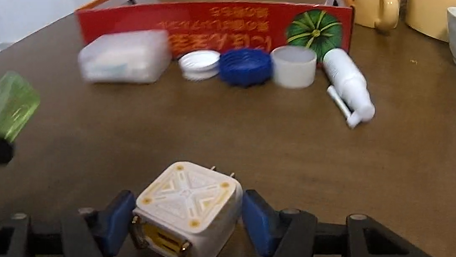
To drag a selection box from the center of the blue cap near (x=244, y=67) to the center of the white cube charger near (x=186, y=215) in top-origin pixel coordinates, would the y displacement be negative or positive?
positive
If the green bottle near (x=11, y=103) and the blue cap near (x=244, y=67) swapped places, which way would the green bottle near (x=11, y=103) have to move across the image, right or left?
right
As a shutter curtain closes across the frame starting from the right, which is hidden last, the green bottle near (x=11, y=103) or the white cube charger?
the green bottle
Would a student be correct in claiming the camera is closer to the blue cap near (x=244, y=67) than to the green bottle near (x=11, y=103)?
no
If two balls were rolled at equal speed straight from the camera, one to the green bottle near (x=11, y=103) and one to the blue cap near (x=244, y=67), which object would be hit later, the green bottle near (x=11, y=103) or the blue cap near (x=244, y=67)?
the blue cap
